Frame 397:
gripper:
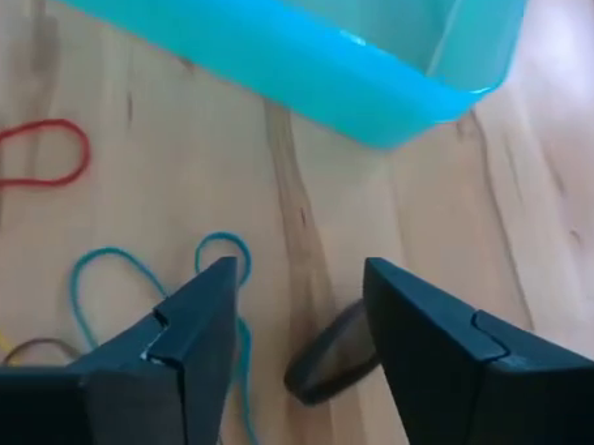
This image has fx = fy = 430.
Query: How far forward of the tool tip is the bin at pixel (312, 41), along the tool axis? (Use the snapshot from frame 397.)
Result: 68 millimeters
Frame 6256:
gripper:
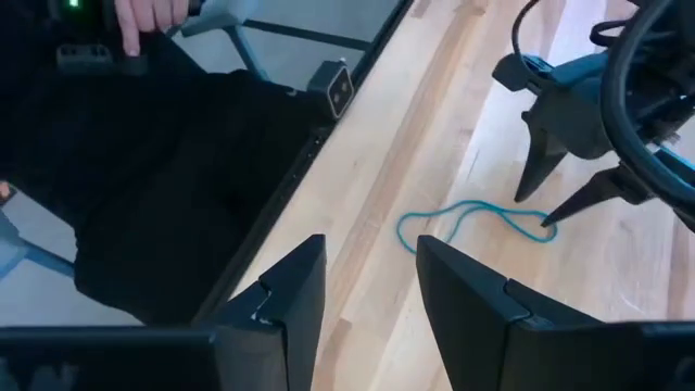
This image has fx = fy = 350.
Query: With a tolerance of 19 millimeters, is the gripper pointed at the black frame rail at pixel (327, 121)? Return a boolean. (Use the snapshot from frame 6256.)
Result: false
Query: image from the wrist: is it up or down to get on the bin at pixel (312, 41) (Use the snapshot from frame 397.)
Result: up
